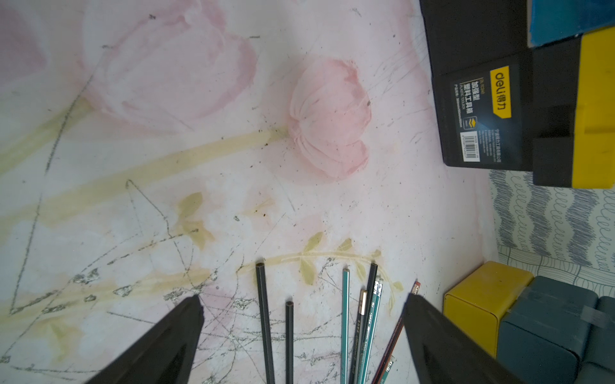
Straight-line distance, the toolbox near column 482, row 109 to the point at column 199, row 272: 349 millimeters.
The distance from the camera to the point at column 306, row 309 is 212 millimeters.
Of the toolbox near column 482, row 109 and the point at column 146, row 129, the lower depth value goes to the point at column 146, row 129.
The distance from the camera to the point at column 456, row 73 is 271 millimeters.
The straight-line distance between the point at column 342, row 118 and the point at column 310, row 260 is 137 millimeters.
